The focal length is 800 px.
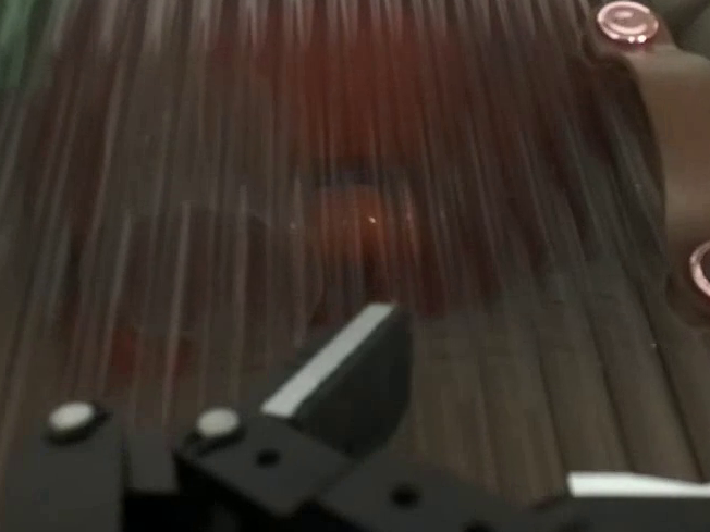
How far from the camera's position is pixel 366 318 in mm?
140

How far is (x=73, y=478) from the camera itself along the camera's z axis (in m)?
0.103

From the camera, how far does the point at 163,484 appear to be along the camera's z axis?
0.100 metres

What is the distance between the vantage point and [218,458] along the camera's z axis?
10.8 cm

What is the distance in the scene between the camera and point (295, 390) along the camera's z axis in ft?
0.387

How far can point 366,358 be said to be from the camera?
12.9 cm

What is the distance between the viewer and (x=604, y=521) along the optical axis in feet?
0.272

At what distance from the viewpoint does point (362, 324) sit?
5.40 inches
